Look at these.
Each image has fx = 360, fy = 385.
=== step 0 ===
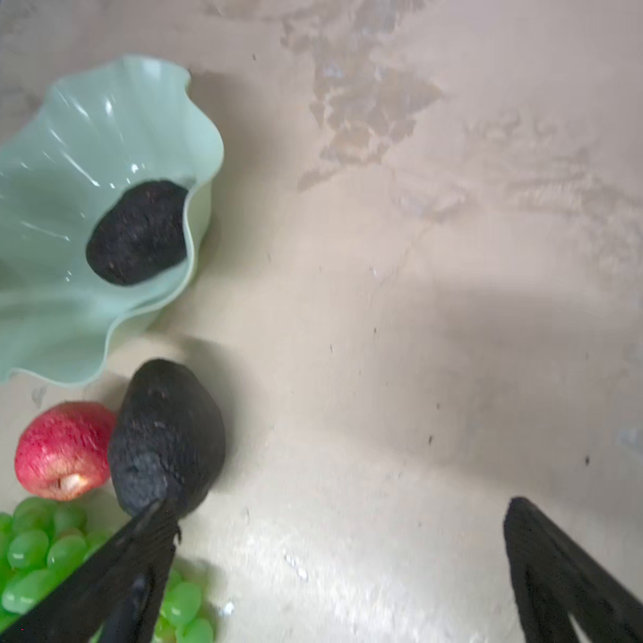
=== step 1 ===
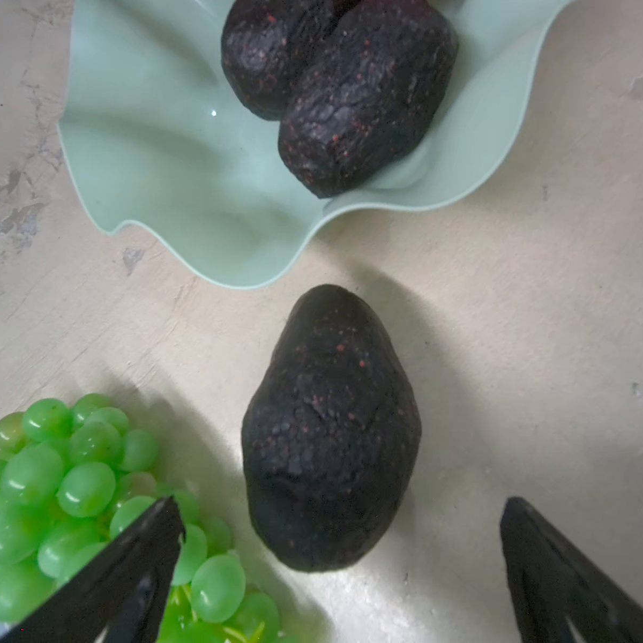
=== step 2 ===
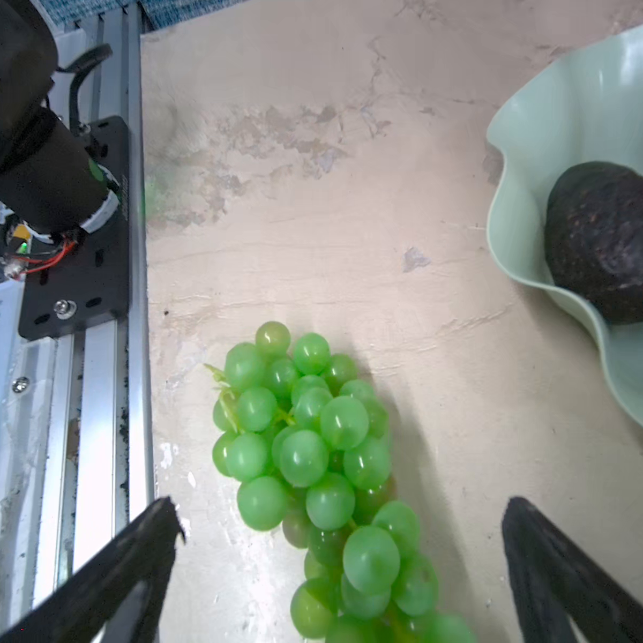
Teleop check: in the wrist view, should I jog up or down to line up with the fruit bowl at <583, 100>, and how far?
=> Up: 0.098 m.
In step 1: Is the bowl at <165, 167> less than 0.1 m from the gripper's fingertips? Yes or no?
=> No.
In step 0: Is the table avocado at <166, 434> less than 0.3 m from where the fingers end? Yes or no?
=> Yes.
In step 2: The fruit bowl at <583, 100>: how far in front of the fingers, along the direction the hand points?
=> 0.179 m.
